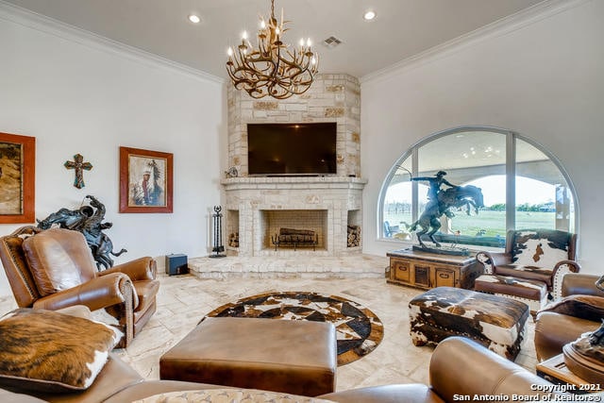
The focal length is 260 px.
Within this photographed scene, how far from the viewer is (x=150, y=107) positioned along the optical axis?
454 cm

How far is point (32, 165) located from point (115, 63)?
1.96 metres

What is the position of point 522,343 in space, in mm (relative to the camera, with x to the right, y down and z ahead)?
(1690, 1086, 2016)

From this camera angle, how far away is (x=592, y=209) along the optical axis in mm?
3158

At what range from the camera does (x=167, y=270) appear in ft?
14.7

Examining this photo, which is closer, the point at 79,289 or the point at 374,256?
the point at 79,289

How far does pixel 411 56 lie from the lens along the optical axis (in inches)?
179

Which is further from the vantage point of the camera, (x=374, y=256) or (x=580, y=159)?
(x=374, y=256)

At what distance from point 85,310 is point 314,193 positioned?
4.01m

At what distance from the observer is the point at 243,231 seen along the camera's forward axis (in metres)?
5.09

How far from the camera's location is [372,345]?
2242 millimetres

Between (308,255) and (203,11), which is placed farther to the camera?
(308,255)

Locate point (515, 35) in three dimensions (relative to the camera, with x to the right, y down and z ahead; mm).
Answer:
(2978, -2314, 3660)

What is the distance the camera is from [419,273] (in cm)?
372

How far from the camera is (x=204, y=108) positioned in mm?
5211

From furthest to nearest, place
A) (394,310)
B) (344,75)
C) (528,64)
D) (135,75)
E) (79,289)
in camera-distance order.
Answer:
(344,75)
(135,75)
(528,64)
(394,310)
(79,289)

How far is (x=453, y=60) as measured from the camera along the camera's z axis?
4.25 meters

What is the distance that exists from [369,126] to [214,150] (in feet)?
10.4

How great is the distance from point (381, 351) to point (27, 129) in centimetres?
500

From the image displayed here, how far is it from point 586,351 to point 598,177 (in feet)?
10.6

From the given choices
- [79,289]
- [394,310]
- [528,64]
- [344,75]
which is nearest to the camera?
[79,289]

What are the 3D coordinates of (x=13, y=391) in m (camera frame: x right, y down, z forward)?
(-0.94, 0.62, 0.86)

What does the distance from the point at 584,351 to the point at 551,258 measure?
2.65 m
